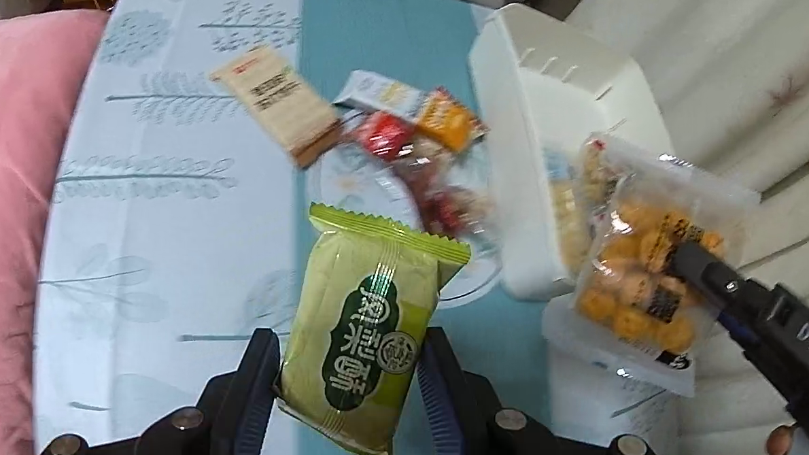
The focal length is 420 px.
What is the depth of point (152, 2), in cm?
39.2
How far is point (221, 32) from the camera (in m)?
0.394
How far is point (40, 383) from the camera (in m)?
0.247
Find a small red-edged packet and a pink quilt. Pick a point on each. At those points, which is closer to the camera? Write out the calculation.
Small red-edged packet: at (384, 135), depth ~ 34.8 cm
Pink quilt: at (10, 110), depth ~ 43.6 cm
Depths: 34.8 < 43.6
Closer: small red-edged packet
